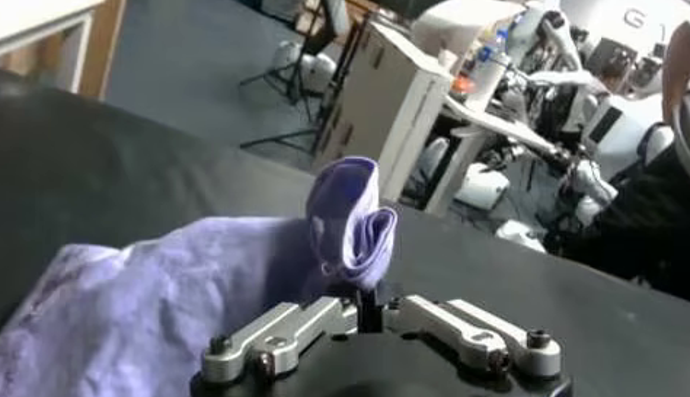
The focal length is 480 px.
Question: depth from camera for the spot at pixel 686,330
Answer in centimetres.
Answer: About 70.4 cm.

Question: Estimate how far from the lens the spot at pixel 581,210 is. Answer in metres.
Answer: Around 2.030 m.

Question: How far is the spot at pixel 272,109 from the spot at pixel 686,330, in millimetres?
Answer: Roughly 2845 mm in a straight line.

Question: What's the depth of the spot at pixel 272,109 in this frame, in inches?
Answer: About 127.8 in.

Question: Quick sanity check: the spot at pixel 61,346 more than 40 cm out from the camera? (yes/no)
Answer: No

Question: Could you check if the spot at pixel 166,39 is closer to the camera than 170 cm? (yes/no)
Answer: No

